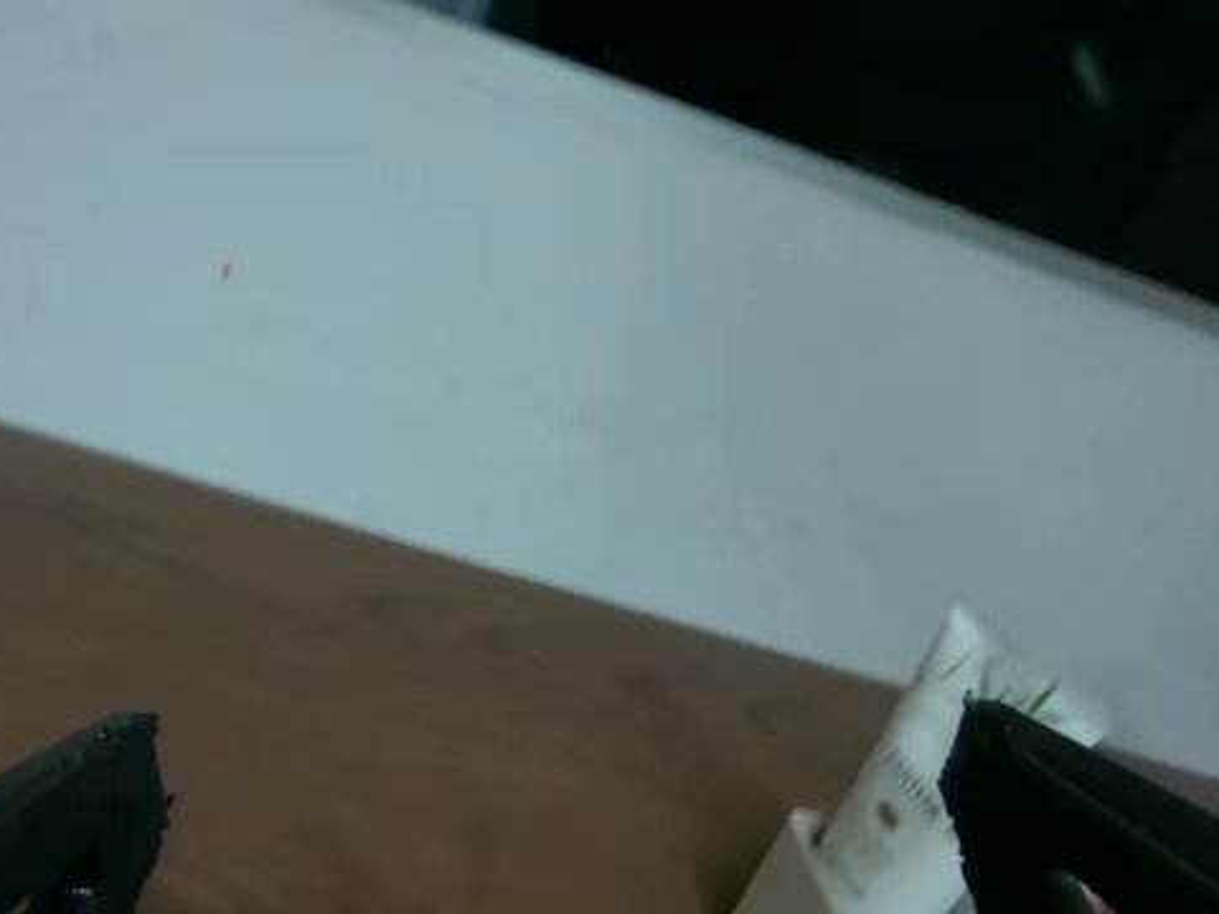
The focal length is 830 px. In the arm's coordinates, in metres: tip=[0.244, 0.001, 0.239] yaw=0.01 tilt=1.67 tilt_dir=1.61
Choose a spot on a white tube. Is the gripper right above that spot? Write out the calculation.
White tube: pixel (892, 864)
Spot straight below the gripper: below the image
Offset right in the image ≈ 0.195 m
Offset up in the image ≈ 0.165 m
Image right, in the arm's axes = (cos(yaw), sin(yaw)) = (cos(0.01), sin(0.01)) = (1.000, 0.010)
Image up, in the arm's axes = (-sin(yaw), cos(yaw)) = (-0.010, 1.000)
Move = offset right · image right + offset up · image up = 0.195 · (1.000, 0.010) + 0.165 · (-0.010, 1.000) = (0.193, 0.167) m
Goal = tip + move = (0.244, 0.001) + (0.193, 0.167) = (0.437, 0.168) m
Length of the move = √(0.193² + 0.167²) = 0.255 m
Lined up (within 0.02 m)? 0.255 ≥ 0.02, so no
